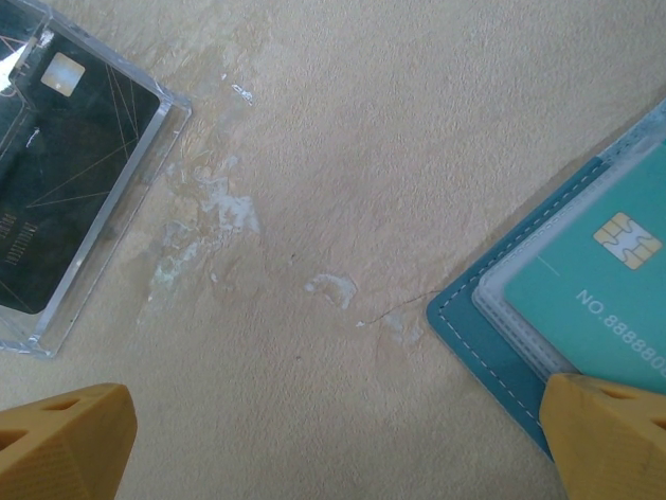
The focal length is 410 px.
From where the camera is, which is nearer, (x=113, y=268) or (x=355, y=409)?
(x=355, y=409)

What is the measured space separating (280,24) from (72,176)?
88 millimetres

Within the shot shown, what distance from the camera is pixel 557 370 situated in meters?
0.093

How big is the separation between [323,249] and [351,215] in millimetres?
13

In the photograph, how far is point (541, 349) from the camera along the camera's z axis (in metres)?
0.095

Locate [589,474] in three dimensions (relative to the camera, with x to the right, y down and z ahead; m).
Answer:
(0.049, 0.043, 0.079)

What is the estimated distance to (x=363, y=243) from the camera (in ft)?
0.394

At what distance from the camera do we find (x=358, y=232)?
4.78 inches

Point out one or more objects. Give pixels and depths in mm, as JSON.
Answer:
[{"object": "black card", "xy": [59, 175], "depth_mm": 131}]

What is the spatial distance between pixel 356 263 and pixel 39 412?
80 mm

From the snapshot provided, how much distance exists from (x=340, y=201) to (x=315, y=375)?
5.1cm

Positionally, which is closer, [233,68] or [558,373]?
[558,373]

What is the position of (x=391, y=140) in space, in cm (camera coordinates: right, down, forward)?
(1.8, -3.3, 12.4)

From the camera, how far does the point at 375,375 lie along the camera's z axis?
0.111 meters

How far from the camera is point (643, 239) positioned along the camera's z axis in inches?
3.56

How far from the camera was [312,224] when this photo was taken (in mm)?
126

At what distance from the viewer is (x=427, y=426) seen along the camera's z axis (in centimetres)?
10.5

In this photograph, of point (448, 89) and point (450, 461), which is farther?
point (448, 89)
